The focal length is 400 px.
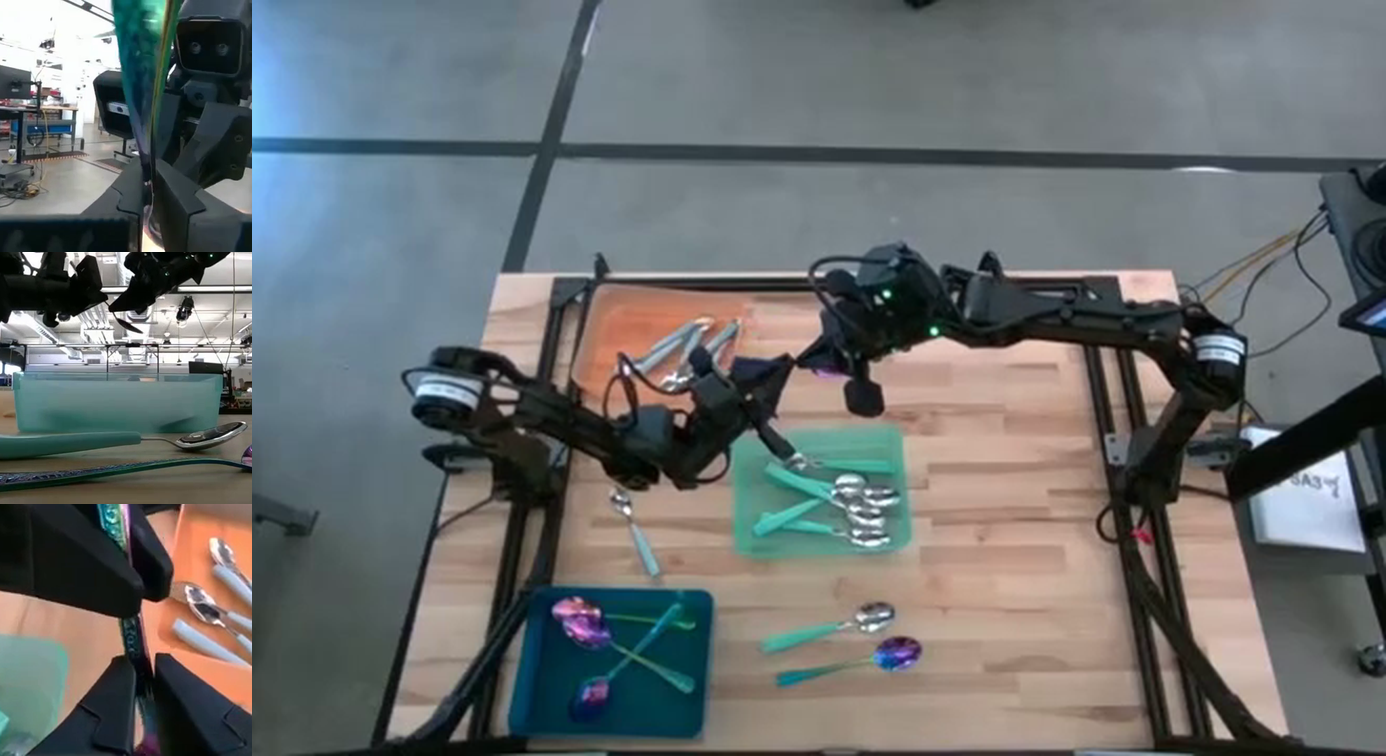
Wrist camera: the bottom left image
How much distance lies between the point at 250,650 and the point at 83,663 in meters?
0.162

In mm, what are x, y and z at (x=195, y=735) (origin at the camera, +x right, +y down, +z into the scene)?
(12, 18, 68)

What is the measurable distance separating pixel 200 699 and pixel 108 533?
0.045m

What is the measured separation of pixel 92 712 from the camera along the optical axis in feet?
0.240

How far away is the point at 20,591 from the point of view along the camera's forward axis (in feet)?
0.403

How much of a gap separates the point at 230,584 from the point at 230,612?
42 millimetres

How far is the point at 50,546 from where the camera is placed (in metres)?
0.103

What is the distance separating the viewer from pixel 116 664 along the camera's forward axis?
99mm

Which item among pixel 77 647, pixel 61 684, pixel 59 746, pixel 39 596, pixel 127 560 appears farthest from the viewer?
pixel 77 647

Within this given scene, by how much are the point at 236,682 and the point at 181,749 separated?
0.269 metres

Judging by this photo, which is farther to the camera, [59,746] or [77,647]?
[77,647]

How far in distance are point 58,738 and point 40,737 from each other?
0.905 feet

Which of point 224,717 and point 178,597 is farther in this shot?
point 178,597

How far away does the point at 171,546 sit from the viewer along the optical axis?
474mm

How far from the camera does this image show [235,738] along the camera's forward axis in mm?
65

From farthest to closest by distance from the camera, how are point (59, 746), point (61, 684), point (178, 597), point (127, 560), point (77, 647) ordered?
point (178, 597) → point (77, 647) → point (61, 684) → point (127, 560) → point (59, 746)

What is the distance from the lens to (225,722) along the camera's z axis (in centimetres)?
7.0

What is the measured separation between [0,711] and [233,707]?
0.839 ft

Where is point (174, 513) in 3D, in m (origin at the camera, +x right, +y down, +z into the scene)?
(0.062, -0.150, 0.507)

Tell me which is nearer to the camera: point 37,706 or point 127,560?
point 127,560

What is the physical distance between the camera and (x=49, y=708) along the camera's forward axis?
0.340 m

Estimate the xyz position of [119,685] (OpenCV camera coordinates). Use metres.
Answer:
(-0.001, 0.012, 0.085)

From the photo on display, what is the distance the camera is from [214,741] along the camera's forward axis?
6.3 cm
